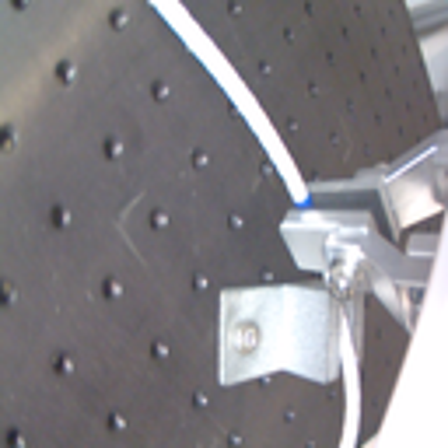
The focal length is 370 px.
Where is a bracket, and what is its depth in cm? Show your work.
Pixel: (271, 334)
Endpoints: (218, 334), (334, 334)
Size in the image = 334 - 218 = 116 px
Actual size ≈ 4.7 cm
Distance from the camera = focal length · actual size / size in the image = 370 · 4.7 / 116 = 15.0 cm
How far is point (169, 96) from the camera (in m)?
0.131
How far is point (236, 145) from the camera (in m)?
0.150
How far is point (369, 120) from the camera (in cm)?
21.6
